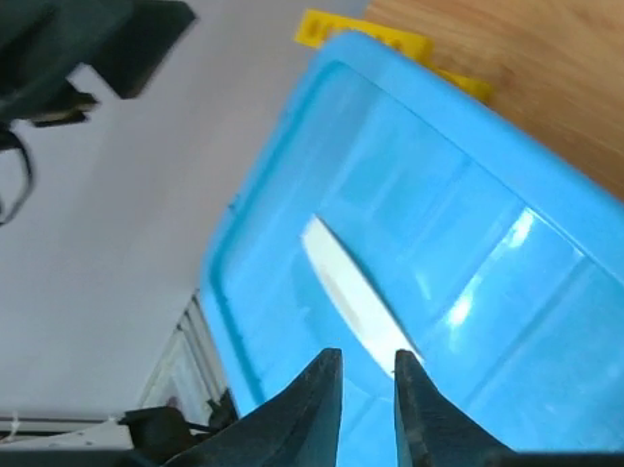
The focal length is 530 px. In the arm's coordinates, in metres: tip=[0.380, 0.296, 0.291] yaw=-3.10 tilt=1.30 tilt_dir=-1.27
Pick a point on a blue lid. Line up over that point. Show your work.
Blue lid: at (558, 317)
Spot straight below the gripper: (524, 393)
Gap right in the image ≈ 0.018 m
Gap up in the image ≈ 0.027 m
Image right, in the arm's axes = (cos(yaw), sin(yaw)) = (cos(-3.10), sin(-3.10)) = (-0.999, -0.042)
Image up, in the arm's axes = (-sin(yaw), cos(yaw)) = (0.042, -0.999)
Move = gap right × image right + gap up × image up = 0.018 × (-0.999, -0.042) + 0.027 × (0.042, -0.999) = (-0.017, -0.028) m
Target = tip + move = (0.380, 0.296) + (-0.017, -0.028) = (0.363, 0.268) m
Distance to move = √((-0.017)² + (-0.028)²) = 0.033 m
Lined up before the move (within 0.02 m)? 0.033 ≥ 0.02, so no
